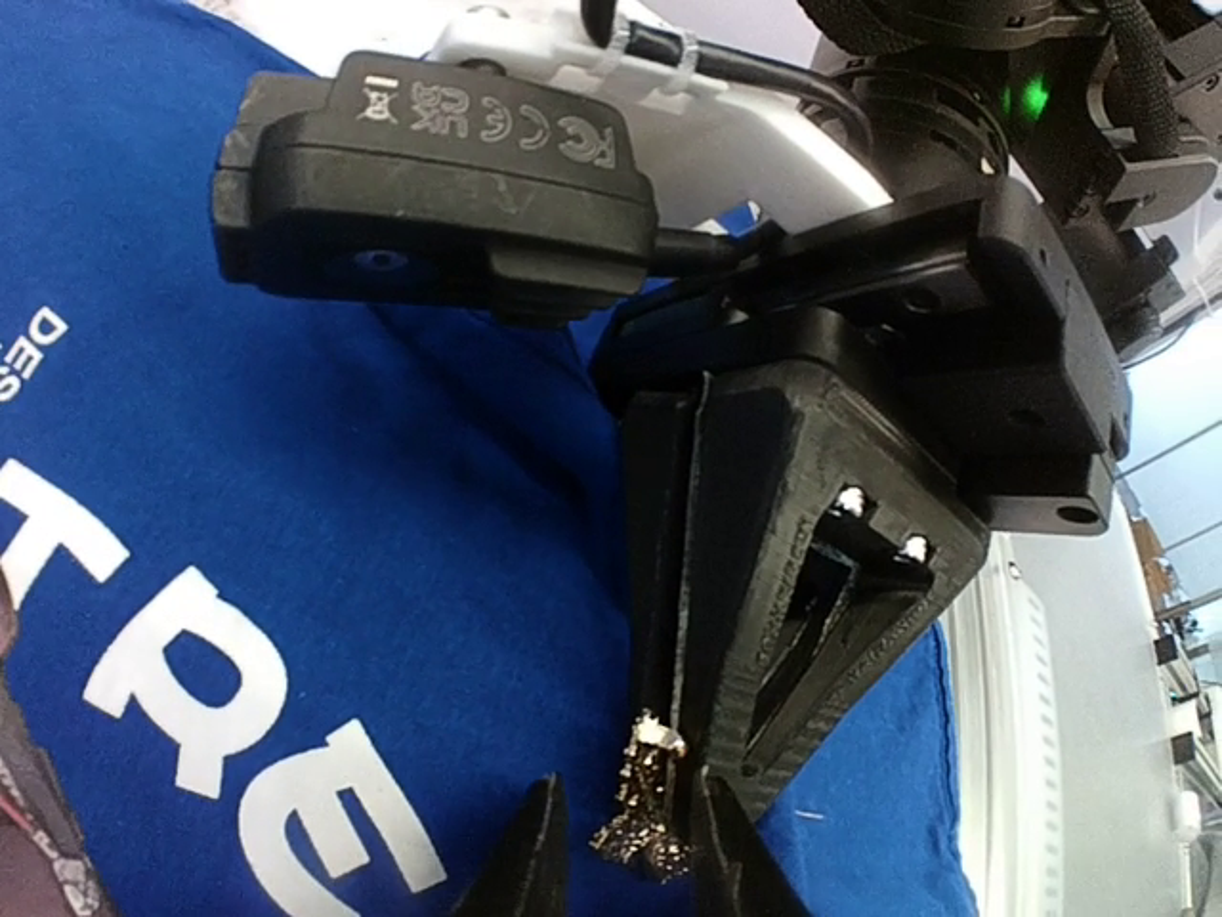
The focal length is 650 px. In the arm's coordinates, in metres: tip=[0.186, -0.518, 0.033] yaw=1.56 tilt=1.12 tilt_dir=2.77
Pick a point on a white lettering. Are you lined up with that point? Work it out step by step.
White lettering: pixel (134, 669)
Going straight down, the gripper lands at: (629, 806)
Gap right in the picture ≈ -0.077 m
Gap up in the picture ≈ 0.010 m
Picture right, in the arm's axes = (cos(yaw), sin(yaw)) = (cos(1.56), sin(1.56)) = (0.011, 1.000)
Picture up, in the arm's axes = (-sin(yaw), cos(yaw)) = (-1.000, 0.011)
Move = gap right · picture right + gap up · picture up = -0.077 · (0.011, 1.000) + 0.010 · (-1.000, 0.011) = (-0.011, -0.077) m
New position = tip + move = (0.186, -0.518) + (-0.011, -0.077) = (0.175, -0.595) m
Distance to move = √((-0.011)² + (-0.077)²) = 0.078 m
Lined up (within 0.02 m)? 0.078 ≥ 0.02, so no
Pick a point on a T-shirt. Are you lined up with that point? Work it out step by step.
T-shirt: pixel (312, 535)
Going straight down, the gripper lands at: (629, 806)
Gap right in the picture ≈ -0.053 m
Gap up in the picture ≈ 0.040 m
Picture right, in the arm's axes = (cos(yaw), sin(yaw)) = (cos(1.56), sin(1.56)) = (0.011, 1.000)
Picture up, in the arm's axes = (-sin(yaw), cos(yaw)) = (-1.000, 0.011)
Move = gap right · picture right + gap up · picture up = -0.053 · (0.011, 1.000) + 0.040 · (-1.000, 0.011) = (-0.041, -0.053) m
New position = tip + move = (0.186, -0.518) + (-0.041, -0.053) = (0.145, -0.571) m
Distance to move = √((-0.041)² + (-0.053)²) = 0.067 m
Lined up (within 0.02 m)? 0.067 ≥ 0.02, so no
